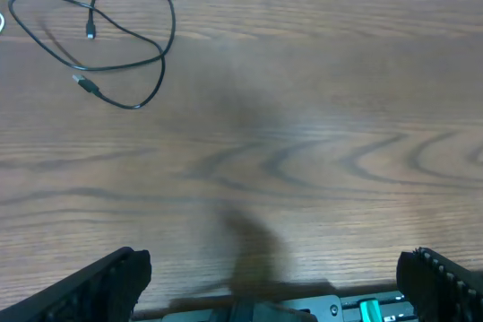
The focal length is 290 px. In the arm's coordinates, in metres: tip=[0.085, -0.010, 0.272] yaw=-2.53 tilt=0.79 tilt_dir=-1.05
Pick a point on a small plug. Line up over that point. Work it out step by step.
Small plug: at (83, 82)
Spot straight below the gripper: (254, 262)
Error right in the image ~ -0.252 m
Error up in the image ~ 0.239 m
Image right, in the arm's axes = (cos(yaw), sin(yaw)) = (cos(-2.53), sin(-2.53)) = (-0.819, -0.574)
Image up, in the arm's axes = (-sin(yaw), cos(yaw)) = (0.574, -0.819)
Move = error right * image right + error up * image up = -0.252 * (-0.819, -0.574) + 0.239 * (0.574, -0.819) = (0.344, -0.051) m
Goal = tip + move = (0.085, -0.010) + (0.344, -0.051) = (0.429, -0.061) m
Length of the move = sqrt(0.344**2 + (-0.051)**2) = 0.348 m
Lined up before moving (within 0.02 m)? 0.348 >= 0.02, so no
